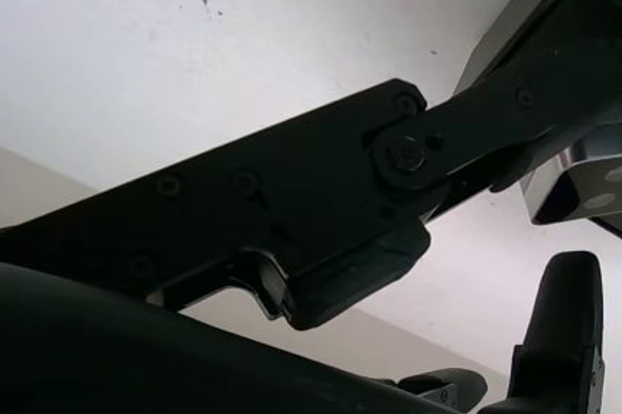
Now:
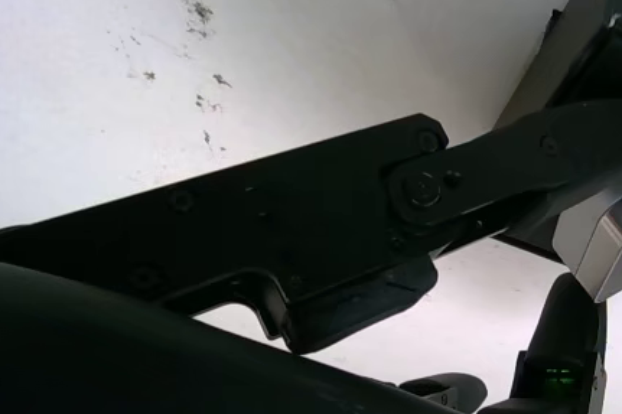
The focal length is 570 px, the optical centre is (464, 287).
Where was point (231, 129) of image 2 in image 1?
out of view
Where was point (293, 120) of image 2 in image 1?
out of view
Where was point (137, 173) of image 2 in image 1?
[133, 23]
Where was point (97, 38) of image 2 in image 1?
out of view
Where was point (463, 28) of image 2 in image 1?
out of view
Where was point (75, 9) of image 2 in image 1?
out of view
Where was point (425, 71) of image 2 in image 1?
out of view
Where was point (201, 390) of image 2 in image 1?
on the gripper
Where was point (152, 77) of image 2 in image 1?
out of view
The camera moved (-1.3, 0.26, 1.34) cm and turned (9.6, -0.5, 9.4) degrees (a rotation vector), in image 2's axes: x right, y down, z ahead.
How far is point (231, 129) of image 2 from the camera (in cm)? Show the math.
Match in image 1: out of view, so can't triangulate
Depth ≈ 23.1 cm
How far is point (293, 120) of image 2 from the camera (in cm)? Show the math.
Match in image 1: out of view, so can't triangulate
Depth ≈ 21.8 cm
